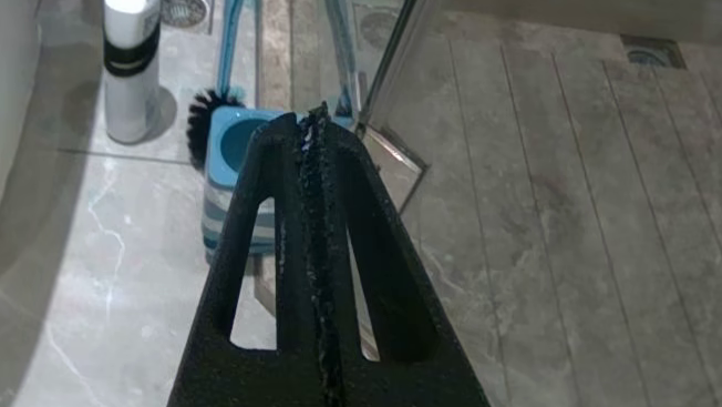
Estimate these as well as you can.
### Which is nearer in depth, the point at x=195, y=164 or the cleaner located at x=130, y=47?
The cleaner located at x=130, y=47, by the look of it.

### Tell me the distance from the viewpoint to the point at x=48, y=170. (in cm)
I'd say 82.0 centimetres.

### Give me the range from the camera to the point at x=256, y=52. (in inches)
That's 39.2 inches.

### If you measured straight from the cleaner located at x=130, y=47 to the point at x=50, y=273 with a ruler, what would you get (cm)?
~27.0 centimetres

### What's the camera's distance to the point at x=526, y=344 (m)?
About 0.826 metres.

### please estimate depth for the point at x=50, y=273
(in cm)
The point at x=50, y=273 sits about 75.6 centimetres away.

